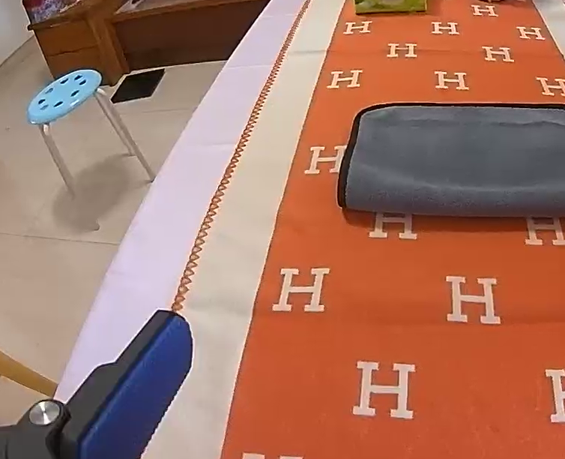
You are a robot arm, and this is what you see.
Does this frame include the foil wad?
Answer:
no
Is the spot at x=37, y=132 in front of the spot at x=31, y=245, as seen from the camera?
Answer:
no
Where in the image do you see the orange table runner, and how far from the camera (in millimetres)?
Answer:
x=441, y=351, 343 millimetres
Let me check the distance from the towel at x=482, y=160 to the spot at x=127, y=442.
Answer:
456 millimetres
